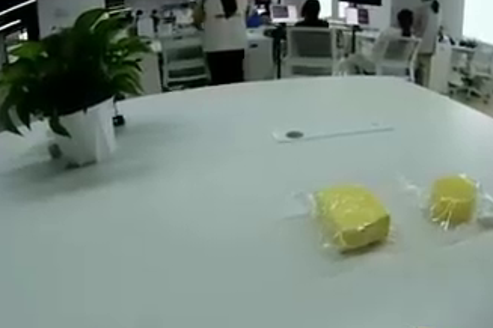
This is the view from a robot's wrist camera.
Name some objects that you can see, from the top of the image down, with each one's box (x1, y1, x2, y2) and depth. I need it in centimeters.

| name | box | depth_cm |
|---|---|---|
| computer monitor | [270, 5, 297, 24] | 328.2 |
| white office chair | [282, 27, 339, 78] | 265.9 |
| white office chair | [161, 36, 210, 89] | 302.5 |
| white office chair | [372, 36, 421, 80] | 295.9 |
| white office chair | [446, 45, 476, 99] | 414.2 |
| yellow wrapped package | [428, 176, 478, 227] | 41.6 |
| yellow wrapped package | [315, 185, 390, 251] | 38.5 |

